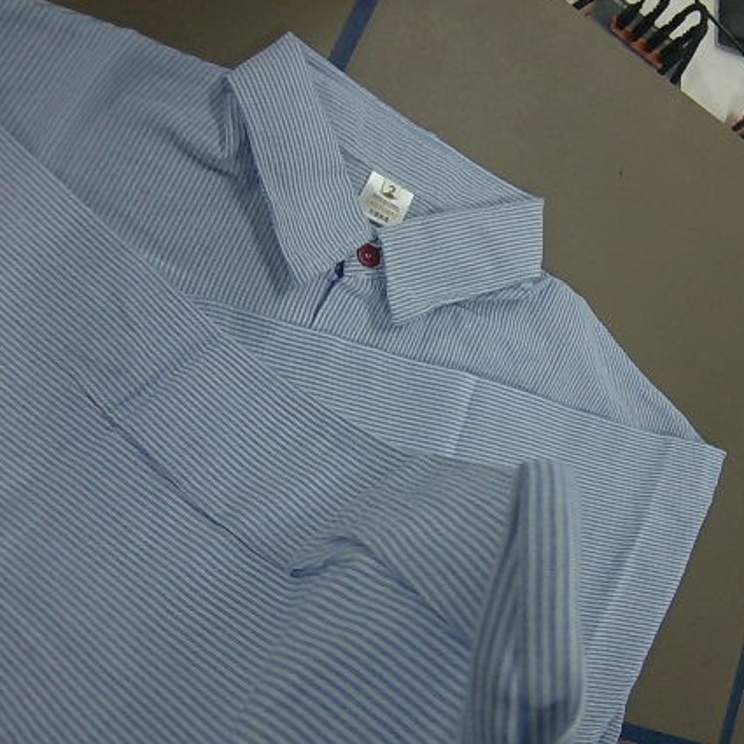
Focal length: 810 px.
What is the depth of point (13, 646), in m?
0.332
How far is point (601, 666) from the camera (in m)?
0.474
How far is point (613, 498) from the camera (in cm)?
49.7
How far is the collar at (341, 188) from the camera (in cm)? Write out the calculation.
Physical span ≈ 15.2 cm
Edge pixels: (244, 123), (493, 290)
Apparent span = √((493 - 244)² + (290 - 123)²) = 300 px
Depth = focal length × physical span / apparent span = 810 × 15.2 / 300 = 41.0 cm
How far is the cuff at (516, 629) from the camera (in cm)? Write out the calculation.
Physical span ≈ 2.2 cm
Edge pixels: (481, 621), (581, 644)
Apparent span = √((581 - 481)² + (644 - 621)²) = 103 px
Depth = focal length × physical span / apparent span = 810 × 2.2 / 103 = 17.3 cm
